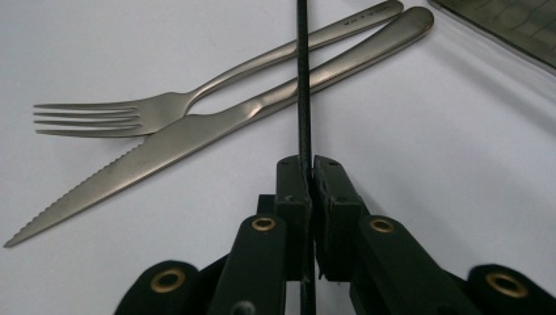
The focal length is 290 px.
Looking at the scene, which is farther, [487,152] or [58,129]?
[58,129]

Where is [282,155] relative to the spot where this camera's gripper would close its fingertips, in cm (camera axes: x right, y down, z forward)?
(-0.7, -0.7, 1.5)

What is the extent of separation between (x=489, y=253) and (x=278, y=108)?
4.04 inches

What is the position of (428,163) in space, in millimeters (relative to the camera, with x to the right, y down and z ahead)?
(63, 2, 118)

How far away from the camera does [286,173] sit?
0.293ft

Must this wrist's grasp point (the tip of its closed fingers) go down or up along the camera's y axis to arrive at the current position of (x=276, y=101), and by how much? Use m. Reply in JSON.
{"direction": "up", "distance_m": 0.034}

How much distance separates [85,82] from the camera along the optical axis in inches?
6.45

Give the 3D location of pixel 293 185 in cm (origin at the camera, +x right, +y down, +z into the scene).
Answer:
(0.4, 0.8, 8.2)

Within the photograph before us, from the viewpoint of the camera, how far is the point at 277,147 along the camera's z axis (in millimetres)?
130

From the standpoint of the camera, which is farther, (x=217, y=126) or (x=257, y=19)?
(x=257, y=19)

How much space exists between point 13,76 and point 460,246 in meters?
0.251

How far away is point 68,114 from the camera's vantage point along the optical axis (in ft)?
0.505

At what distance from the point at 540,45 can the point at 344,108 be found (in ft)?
0.304

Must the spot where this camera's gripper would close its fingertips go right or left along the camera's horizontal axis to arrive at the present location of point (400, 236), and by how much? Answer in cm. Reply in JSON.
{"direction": "right", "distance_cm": 1.9}

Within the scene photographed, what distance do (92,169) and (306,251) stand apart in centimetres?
11.5

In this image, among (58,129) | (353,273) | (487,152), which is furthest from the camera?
(58,129)

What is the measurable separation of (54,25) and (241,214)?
0.192 metres

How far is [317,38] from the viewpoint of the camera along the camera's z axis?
15.6 centimetres

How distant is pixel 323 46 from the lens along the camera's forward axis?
15.6 centimetres

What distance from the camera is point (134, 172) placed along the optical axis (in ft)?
0.433

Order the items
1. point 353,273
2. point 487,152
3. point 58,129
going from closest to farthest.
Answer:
point 353,273, point 487,152, point 58,129

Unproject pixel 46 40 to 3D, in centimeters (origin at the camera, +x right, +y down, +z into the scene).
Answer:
(-15.1, -7.7, 18.5)

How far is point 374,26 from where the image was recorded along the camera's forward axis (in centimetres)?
15.8

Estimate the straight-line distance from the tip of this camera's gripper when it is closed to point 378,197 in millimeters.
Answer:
33

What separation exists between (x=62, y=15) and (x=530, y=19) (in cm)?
27.3

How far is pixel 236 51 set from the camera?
0.160 metres
